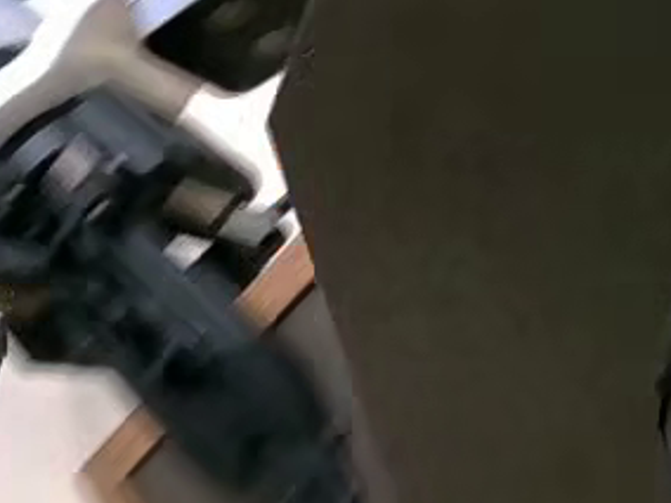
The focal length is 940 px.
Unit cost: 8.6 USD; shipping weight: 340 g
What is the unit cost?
The unit cost is 8.6 USD.
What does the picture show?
A blurry, tilted close-up shows a dark mechanical device on the left, a large dark brown surface filling the right, and a white surface with a wooden edge behind them.
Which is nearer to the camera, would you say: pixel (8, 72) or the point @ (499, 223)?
point @ (499, 223)
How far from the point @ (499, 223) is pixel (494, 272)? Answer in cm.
0.7
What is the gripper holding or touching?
The view is too blurry and close to tell whether the gripper is holding or touching anything.
